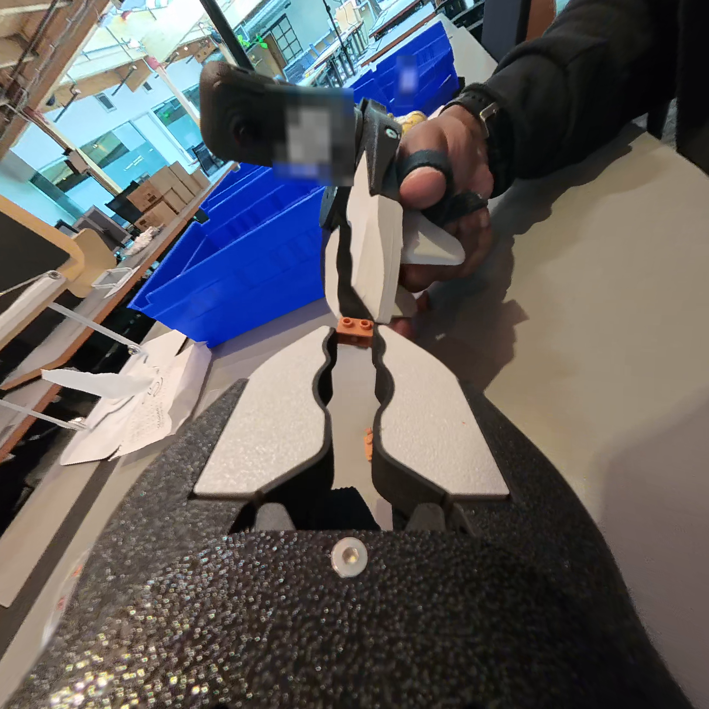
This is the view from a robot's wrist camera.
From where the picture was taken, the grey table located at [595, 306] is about 7.0 inches away.
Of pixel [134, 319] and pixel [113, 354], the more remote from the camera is pixel [134, 319].
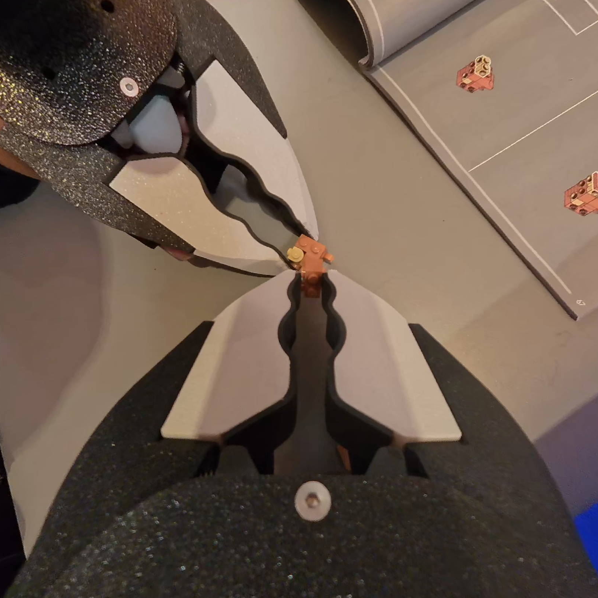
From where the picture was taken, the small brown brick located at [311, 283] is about 5.3 inches away.
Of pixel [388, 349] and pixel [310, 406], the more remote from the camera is pixel [310, 406].
